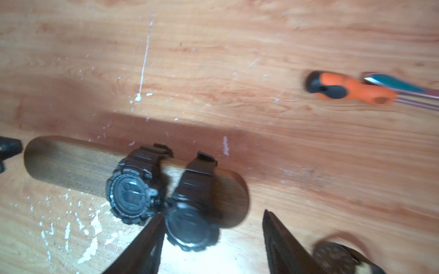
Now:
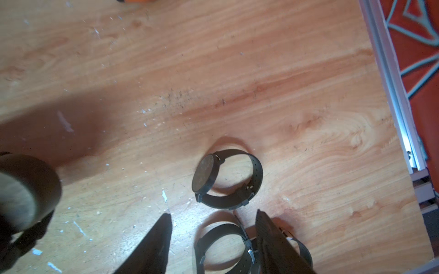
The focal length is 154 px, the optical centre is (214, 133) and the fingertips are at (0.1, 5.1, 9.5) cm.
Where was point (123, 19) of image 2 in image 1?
[300, 100]
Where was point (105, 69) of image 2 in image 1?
[270, 126]
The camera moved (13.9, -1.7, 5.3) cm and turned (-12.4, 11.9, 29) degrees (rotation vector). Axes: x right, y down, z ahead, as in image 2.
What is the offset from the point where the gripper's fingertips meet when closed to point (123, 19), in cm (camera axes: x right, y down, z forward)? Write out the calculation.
In image 1: (300, 100)
Lens distortion: small
Without the rotation = (300, 100) rotated by (12.4, -11.9, -29) degrees = (234, 37)
Parallax in x = 234 − 123 = 111 px
Pixels from centre = 234 − 214 = 20 px
Depth = (focal length × move right − pixels from centre × move ahead) / parallax = (154 × 13.9 − 20 × 5.3) / 111 = (2140.6 − 106) / 111 = 2034.6 / 111 = 18.3 cm
Right of the camera ≈ -10.9 cm
Down from the camera ≈ -12.8 cm
Offset = (right, down, depth) − fingertips = (-10.9, -12.8, 18.3) − (0.1, 5.1, 9.5) = (-11.0, -17.9, 8.8) cm
Would closing now pinch that exact spot? no
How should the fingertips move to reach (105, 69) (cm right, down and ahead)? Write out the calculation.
In image 1: (270, 126)
Lens distortion: small
Without the rotation = (270, 126) rotated by (12.4, -11.9, -29) degrees = (220, 75)
Parallax in x = 220 − 105 = 115 px
Pixels from centre = 220 − 214 = 6 px
Depth = (focal length × move right − pixels from centre × move ahead) / parallax = (154 × 13.9 − 6 × 5.3) / 115 = (2140.6 − 31.8) / 115 = 2108.8 / 115 = 18.3 cm
Right of the camera ≈ -13.1 cm
Down from the camera ≈ -7.1 cm
Offset = (right, down, depth) − fingertips = (-13.1, -7.1, 18.3) − (0.1, 5.1, 9.5) = (-13.2, -12.2, 8.8) cm
Would closing now pinch that exact spot? no
